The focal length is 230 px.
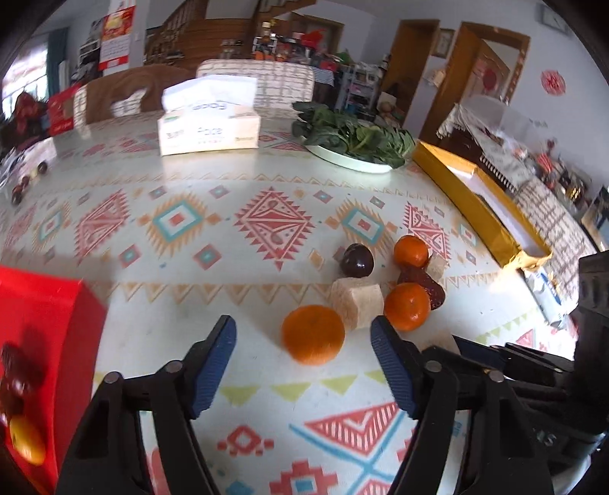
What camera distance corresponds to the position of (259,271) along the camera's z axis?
6.82 inches

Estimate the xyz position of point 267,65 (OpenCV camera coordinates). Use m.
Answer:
(-0.122, -0.646, 0.590)

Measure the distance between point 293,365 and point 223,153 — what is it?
281mm

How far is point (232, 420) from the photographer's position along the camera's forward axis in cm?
10.2

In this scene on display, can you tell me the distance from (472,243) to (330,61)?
277.8 cm

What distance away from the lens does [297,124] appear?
339mm

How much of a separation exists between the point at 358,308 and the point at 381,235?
0.398ft

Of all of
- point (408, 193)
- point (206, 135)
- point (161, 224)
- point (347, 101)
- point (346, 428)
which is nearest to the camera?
point (346, 428)

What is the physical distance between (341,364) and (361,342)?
2.3 cm

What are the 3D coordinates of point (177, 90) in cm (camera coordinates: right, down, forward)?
(-17.2, -22.7, 22.4)

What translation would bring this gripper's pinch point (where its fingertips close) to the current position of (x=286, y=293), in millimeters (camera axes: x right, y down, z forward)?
(-12, -9, 36)

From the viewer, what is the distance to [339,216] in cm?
23.9

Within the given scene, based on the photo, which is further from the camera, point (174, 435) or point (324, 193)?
point (324, 193)

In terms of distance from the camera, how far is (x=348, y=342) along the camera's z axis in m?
0.150

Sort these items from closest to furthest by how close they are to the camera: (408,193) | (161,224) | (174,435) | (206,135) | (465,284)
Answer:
(174,435) → (161,224) → (465,284) → (206,135) → (408,193)

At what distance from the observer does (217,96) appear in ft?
0.829

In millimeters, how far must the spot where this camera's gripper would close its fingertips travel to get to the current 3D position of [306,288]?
44

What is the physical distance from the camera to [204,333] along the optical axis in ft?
0.437

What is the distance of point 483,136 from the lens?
3.457ft

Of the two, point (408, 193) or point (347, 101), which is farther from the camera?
point (347, 101)

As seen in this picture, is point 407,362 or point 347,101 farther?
point 347,101

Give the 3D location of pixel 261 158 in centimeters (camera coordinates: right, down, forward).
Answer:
(-5.8, -13.3, 29.4)

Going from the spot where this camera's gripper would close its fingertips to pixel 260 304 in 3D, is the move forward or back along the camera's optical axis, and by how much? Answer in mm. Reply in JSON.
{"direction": "forward", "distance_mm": 26}

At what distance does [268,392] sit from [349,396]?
50 millimetres

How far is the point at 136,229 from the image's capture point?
17.4 centimetres

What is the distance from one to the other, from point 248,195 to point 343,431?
22.2 centimetres

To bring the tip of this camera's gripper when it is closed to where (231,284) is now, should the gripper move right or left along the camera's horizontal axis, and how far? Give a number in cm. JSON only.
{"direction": "left", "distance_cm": 5.2}
